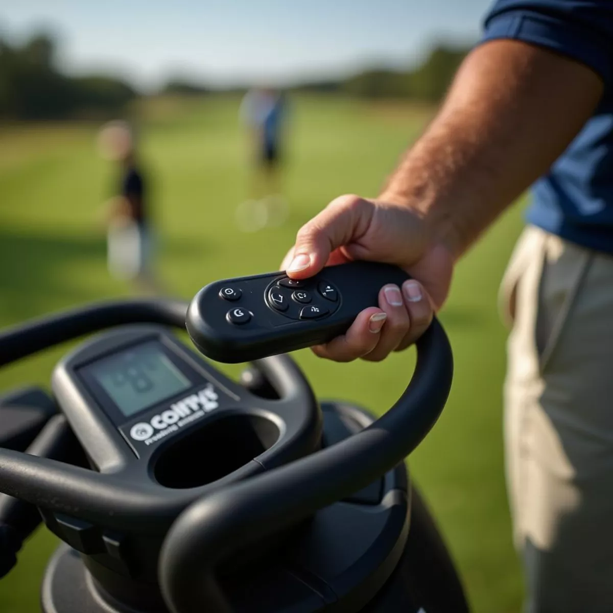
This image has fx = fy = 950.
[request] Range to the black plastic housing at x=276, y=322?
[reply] around 56.1 cm
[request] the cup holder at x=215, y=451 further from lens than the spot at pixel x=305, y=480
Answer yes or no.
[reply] yes
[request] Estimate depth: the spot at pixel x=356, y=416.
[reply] around 65.9 cm
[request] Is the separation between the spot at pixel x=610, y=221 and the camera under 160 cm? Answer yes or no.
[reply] yes
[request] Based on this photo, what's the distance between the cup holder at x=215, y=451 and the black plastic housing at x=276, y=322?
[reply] around 9.2 cm
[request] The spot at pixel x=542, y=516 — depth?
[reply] around 75.9 cm
